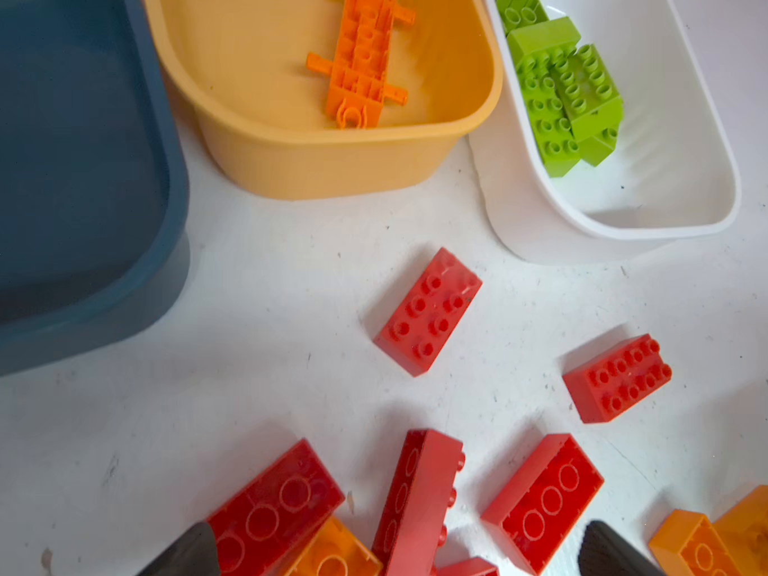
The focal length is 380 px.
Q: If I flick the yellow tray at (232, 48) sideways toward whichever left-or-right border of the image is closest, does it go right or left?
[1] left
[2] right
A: 1
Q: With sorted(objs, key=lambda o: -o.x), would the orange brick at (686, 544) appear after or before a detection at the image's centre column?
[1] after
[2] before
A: 2
